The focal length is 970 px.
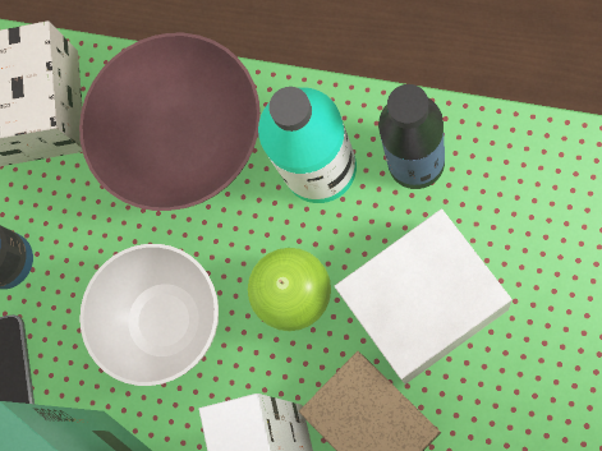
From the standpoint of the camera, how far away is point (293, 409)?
30.02 inches

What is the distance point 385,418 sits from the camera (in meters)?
0.757

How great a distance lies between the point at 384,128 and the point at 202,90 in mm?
217

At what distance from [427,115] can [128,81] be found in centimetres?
30.2

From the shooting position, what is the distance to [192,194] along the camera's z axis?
0.854 meters

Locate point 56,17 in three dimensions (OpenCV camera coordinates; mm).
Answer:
(-454, -388, 1814)

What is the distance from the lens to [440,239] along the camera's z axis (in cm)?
76.7

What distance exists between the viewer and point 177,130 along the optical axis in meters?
0.886

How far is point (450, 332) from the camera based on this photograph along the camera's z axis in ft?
2.459

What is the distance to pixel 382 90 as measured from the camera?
868 millimetres

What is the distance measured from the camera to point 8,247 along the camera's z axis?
0.836m

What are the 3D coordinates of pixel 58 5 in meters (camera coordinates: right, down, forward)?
(-0.453, -0.410, 1.819)

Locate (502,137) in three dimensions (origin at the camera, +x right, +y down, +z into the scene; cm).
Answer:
(17.5, -7.6, 84.1)

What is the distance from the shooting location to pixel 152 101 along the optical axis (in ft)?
2.928
